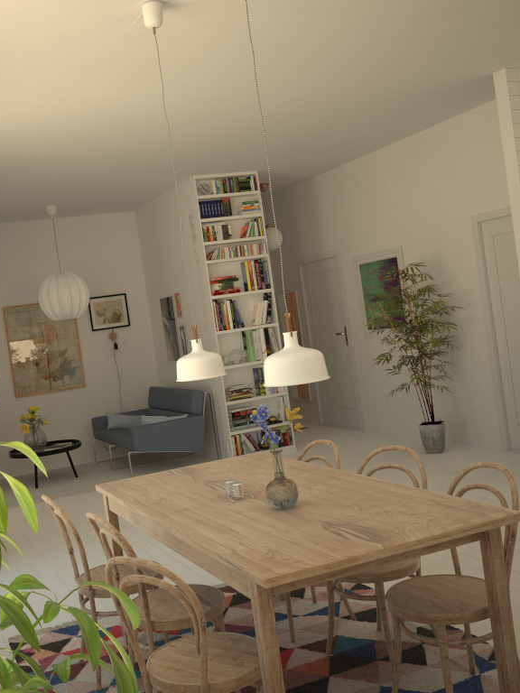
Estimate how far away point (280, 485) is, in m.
2.853
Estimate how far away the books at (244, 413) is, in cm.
814.7
